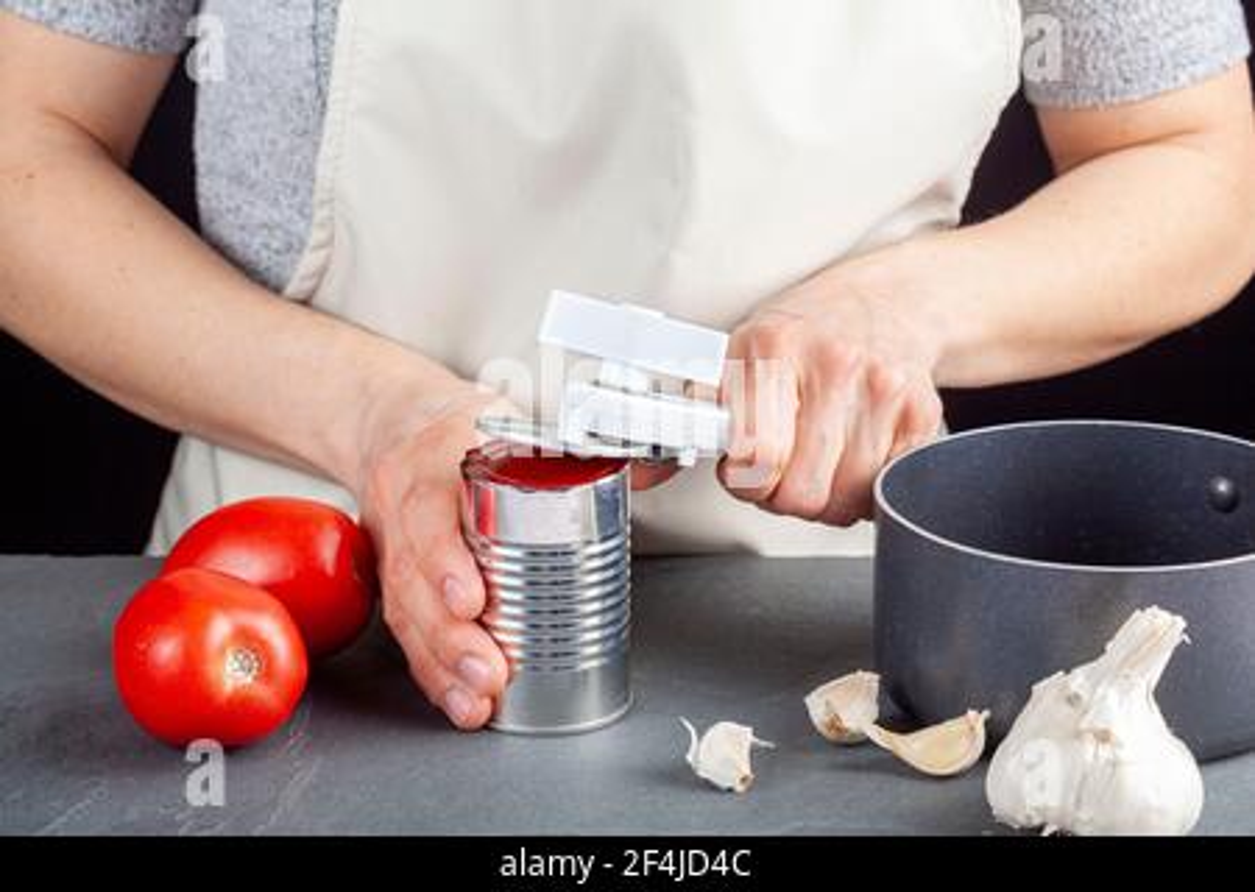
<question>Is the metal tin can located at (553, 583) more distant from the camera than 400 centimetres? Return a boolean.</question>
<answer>False</answer>
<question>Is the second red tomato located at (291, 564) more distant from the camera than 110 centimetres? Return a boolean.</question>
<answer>True</answer>
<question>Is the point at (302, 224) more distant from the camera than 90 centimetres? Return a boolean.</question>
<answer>True</answer>
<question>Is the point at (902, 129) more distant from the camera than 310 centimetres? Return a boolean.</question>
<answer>False</answer>
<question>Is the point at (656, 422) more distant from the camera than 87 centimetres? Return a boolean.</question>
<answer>True</answer>
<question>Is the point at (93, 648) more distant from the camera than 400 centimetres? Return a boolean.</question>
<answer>False</answer>
